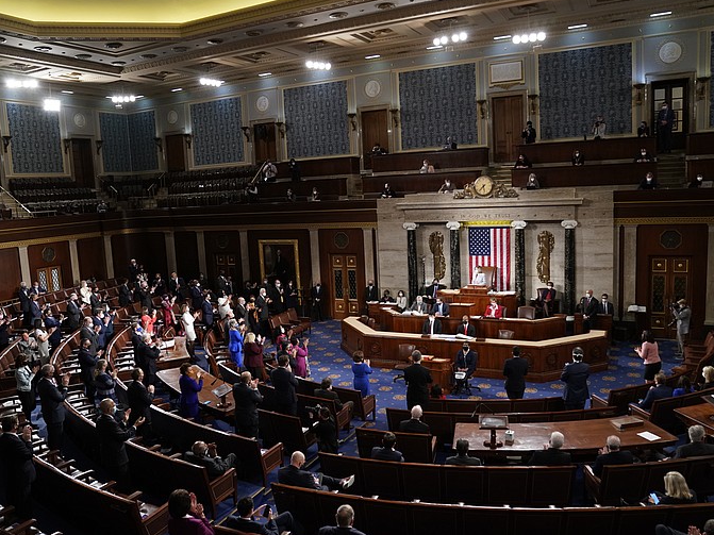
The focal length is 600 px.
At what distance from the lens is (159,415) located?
879 cm

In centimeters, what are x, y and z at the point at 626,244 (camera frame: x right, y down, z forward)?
(684, -60, 1552)

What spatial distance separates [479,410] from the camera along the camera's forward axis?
8.97 m

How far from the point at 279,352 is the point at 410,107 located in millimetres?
11492

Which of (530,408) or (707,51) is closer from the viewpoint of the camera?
(530,408)

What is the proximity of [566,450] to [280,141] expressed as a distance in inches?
717

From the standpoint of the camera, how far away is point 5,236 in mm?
18421

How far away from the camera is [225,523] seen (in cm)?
638

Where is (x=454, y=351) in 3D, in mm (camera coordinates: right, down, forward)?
(2093, 1800, 12966)

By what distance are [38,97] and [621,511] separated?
24644mm

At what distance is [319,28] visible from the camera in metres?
17.0

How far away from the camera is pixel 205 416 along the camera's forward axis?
10.2 meters

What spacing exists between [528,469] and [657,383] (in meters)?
3.59

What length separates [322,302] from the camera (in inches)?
776

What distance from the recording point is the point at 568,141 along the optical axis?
17230mm

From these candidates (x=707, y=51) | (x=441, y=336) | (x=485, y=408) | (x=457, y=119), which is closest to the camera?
(x=485, y=408)

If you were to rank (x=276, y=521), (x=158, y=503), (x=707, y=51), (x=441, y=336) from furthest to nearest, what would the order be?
(x=707, y=51)
(x=441, y=336)
(x=158, y=503)
(x=276, y=521)

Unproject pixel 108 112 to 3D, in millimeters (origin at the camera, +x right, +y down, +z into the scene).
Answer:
(-10830, -6757, 25880)

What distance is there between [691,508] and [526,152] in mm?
13612

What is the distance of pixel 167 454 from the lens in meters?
7.88

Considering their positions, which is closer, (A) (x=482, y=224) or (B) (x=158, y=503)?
(B) (x=158, y=503)

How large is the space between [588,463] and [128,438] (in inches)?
233

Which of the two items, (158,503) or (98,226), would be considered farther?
(98,226)
